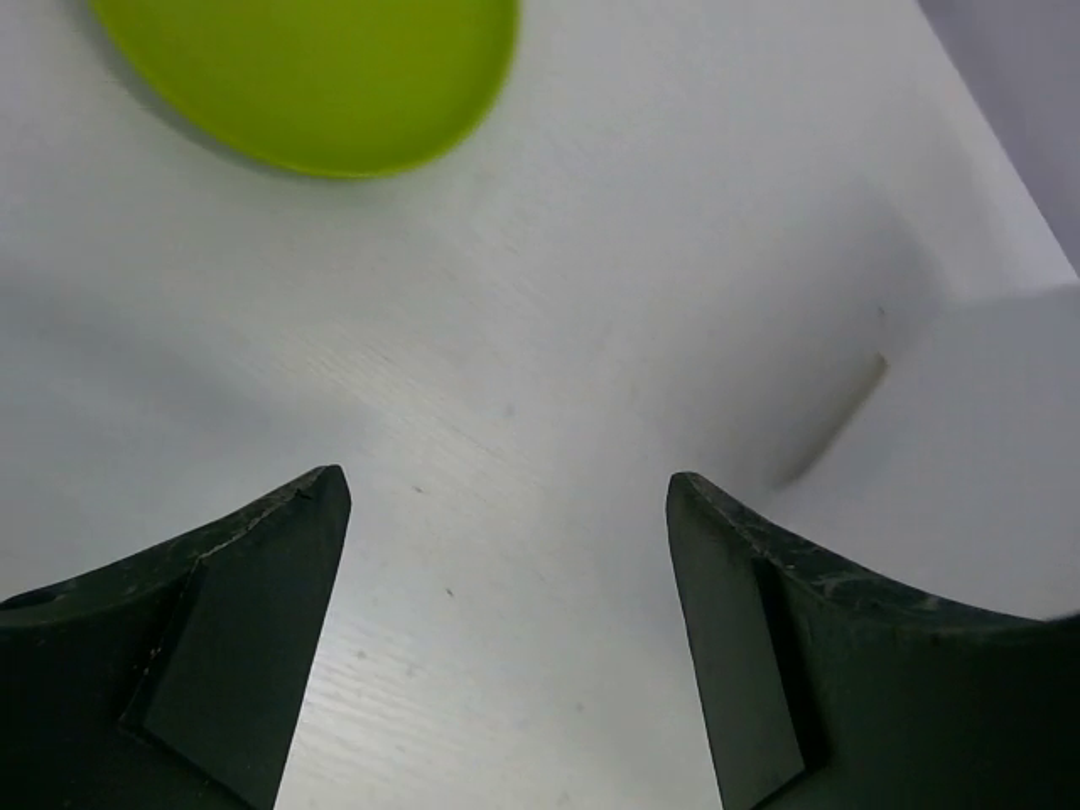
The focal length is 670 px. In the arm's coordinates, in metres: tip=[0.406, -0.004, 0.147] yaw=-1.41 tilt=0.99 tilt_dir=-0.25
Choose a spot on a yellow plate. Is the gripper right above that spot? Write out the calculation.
Yellow plate: pixel (334, 88)
Going straight down, the gripper lands at: (350, 450)
Error right in the picture ≈ -0.009 m
Error up in the picture ≈ 0.133 m
Picture right, in the arm's axes = (cos(yaw), sin(yaw)) = (cos(-1.41), sin(-1.41)) = (0.160, -0.987)
Picture up, in the arm's axes = (-sin(yaw), cos(yaw)) = (0.987, 0.160)
Move = error right × picture right + error up × picture up = -0.009 × (0.160, -0.987) + 0.133 × (0.987, 0.160) = (0.130, 0.030) m
Target = tip + move = (0.406, -0.004) + (0.130, 0.030) = (0.536, 0.026) m
Distance to move = √(0.130² + 0.030²) = 0.133 m
Lined up (within 0.02 m)? 0.133 ≥ 0.02, so no
